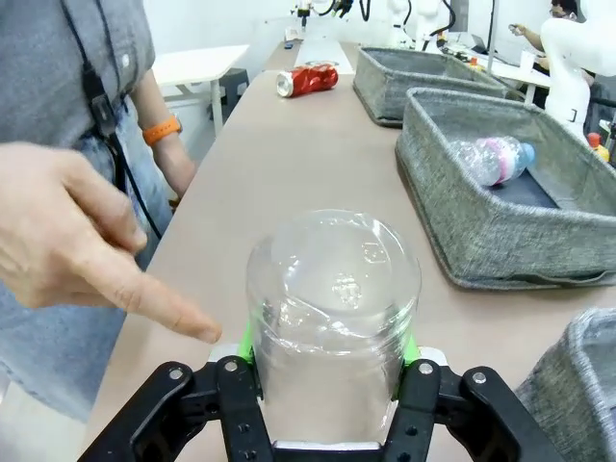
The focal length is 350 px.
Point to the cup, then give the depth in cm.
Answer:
(332, 308), 10.1 cm

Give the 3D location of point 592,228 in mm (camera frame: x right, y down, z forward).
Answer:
(217, -7, 208)

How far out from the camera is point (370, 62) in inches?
21.34

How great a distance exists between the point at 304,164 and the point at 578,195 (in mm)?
354

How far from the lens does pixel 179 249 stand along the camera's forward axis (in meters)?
0.299

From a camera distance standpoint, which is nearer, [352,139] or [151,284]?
[151,284]

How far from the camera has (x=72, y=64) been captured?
0.217m

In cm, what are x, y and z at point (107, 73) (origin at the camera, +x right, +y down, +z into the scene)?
(-18.7, -15.0, 25.6)

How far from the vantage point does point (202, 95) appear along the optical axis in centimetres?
109.0

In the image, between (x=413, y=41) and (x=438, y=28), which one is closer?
(x=438, y=28)

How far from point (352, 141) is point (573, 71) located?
0.620 meters

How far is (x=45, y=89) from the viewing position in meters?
0.198

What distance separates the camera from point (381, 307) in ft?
0.335

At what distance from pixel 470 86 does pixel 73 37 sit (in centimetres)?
52.4

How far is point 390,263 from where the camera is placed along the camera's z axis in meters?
0.113

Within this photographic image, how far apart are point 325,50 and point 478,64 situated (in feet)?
3.169

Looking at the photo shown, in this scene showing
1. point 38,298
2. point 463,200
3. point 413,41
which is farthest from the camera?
point 413,41

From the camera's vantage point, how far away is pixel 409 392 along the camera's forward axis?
0.096m
